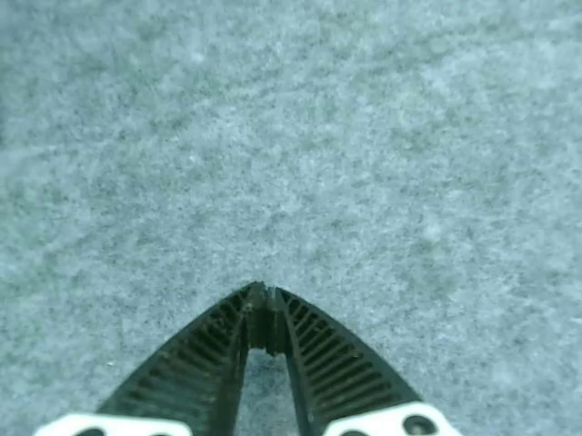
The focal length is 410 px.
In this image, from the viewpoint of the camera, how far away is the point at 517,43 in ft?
0.433

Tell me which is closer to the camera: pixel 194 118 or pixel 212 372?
pixel 212 372

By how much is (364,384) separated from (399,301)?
1.93 inches

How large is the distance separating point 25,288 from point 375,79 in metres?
0.136

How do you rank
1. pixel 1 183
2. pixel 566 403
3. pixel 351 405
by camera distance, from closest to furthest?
pixel 351 405, pixel 566 403, pixel 1 183

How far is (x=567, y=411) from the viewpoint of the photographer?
0.395 ft

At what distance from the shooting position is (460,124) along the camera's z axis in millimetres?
131

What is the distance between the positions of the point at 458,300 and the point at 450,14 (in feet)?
0.302

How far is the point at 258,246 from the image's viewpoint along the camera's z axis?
133 millimetres

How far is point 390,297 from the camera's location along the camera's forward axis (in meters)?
0.130

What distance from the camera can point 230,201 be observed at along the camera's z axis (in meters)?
0.135

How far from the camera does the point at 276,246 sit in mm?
133

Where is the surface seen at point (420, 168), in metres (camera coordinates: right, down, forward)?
(0.038, -0.016, 0.131)

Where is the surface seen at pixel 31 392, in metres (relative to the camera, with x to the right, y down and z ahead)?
(-0.089, 0.058, 0.135)

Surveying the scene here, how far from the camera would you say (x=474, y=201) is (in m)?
0.129

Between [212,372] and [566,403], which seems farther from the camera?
[566,403]

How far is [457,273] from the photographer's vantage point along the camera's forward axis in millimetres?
128

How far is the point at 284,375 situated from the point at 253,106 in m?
0.088

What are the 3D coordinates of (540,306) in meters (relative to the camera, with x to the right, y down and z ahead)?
(0.073, 0.027, 0.125)

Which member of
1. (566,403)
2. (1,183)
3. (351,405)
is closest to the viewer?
(351,405)

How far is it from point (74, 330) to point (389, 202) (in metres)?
0.112

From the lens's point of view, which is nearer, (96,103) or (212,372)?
(212,372)

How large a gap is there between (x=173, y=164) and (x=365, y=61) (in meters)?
0.072
